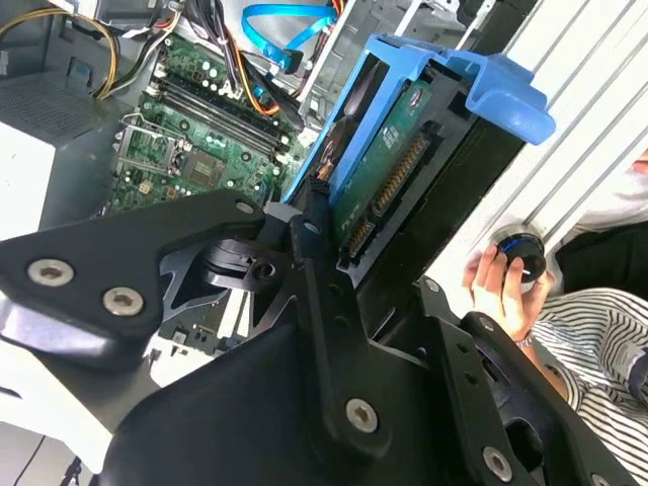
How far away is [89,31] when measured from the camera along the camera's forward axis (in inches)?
16.08

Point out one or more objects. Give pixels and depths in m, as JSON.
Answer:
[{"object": "disk", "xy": [389, 152], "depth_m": 0.119}]

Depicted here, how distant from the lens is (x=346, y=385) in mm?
67

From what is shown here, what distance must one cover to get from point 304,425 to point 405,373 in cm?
2.9

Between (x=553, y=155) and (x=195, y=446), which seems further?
(x=553, y=155)

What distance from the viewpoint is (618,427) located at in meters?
0.624

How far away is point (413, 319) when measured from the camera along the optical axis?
0.370 feet

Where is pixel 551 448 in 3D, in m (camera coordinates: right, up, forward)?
(0.050, -0.045, 0.086)

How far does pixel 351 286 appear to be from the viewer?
0.310ft

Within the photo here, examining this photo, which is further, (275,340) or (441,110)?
(441,110)

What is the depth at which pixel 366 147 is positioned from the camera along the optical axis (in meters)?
0.137

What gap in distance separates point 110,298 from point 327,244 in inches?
2.48

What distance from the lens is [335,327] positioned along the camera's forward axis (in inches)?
3.11

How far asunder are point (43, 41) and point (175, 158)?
0.559 feet

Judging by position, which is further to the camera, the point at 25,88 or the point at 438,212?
the point at 25,88

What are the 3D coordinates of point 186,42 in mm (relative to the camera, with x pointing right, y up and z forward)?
(-139, 206, 411)

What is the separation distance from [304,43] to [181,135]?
176 millimetres

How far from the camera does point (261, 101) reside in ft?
1.318
